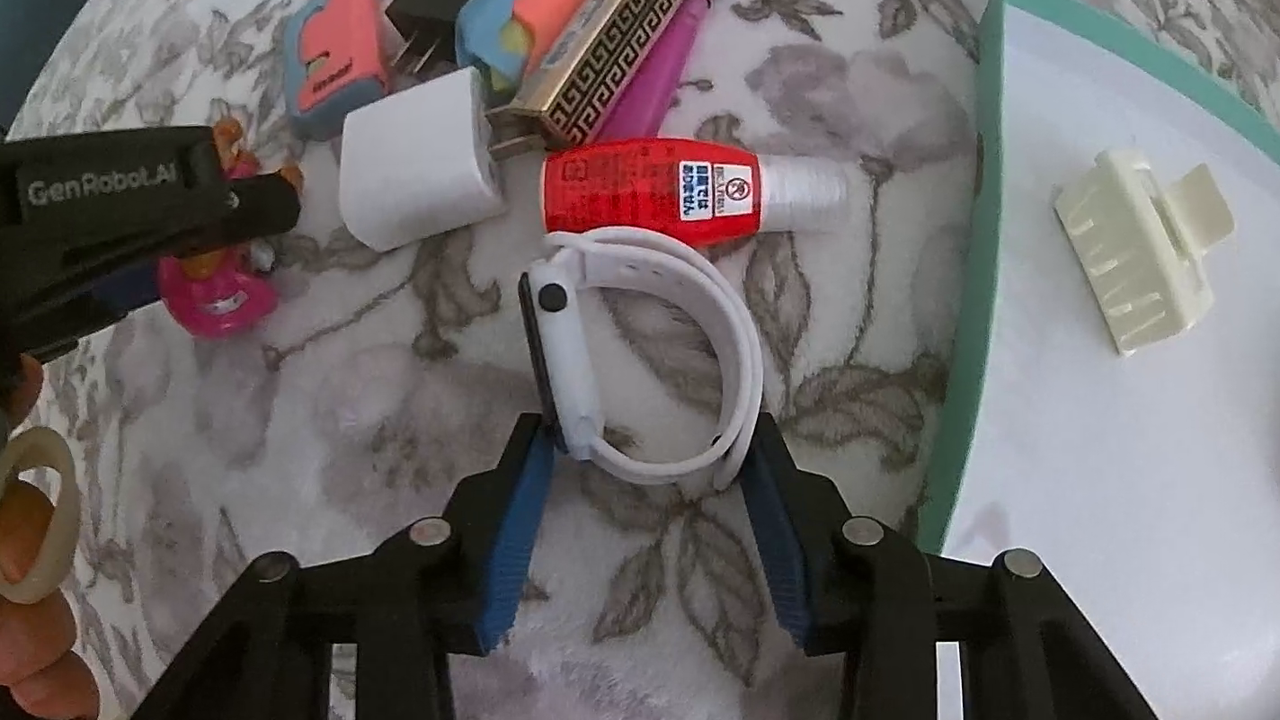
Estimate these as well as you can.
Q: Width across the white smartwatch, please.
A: Close to 0.049 metres.
